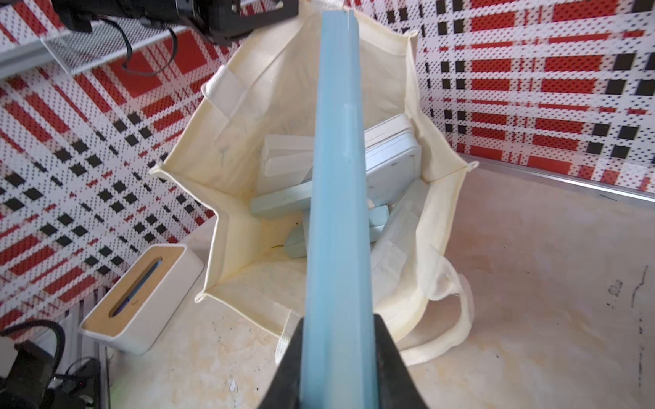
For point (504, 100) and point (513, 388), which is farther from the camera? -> point (504, 100)
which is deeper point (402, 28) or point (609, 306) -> point (402, 28)
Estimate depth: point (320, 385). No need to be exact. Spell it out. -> six centimetres
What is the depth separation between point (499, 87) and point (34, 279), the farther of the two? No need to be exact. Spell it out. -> thirteen centimetres
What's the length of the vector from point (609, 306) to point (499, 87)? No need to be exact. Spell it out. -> thirty-five centimetres
